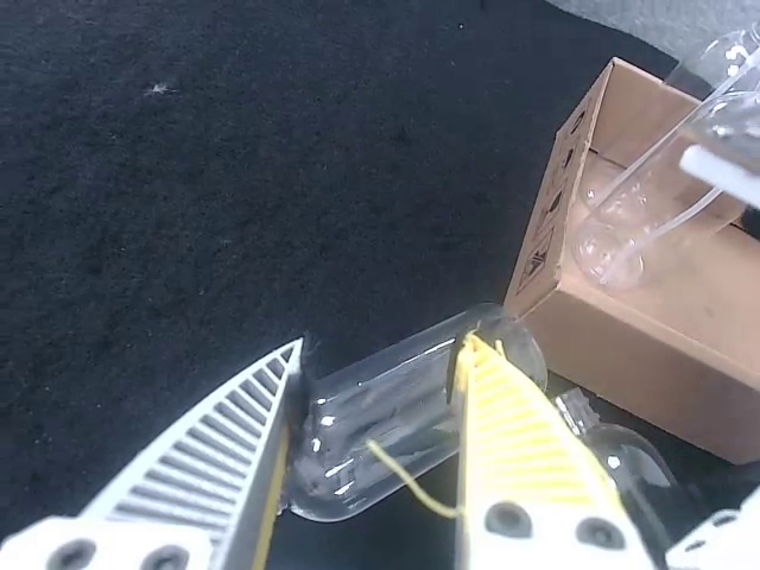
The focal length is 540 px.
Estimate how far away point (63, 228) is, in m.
0.206
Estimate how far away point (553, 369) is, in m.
0.229
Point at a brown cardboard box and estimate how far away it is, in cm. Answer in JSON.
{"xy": [666, 349], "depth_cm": 19.1}
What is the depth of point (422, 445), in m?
0.166
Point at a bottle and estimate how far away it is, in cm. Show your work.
Location: (386, 398)
Opposite edges: (370, 356), (436, 464)
Size in the image = √((436 - 370)² + (464 - 356)²) = 127 px
True size ≈ 4.0 cm
Depth = focal length × true size / size in the image = 540 × 4.0 / 127 = 17.0 cm
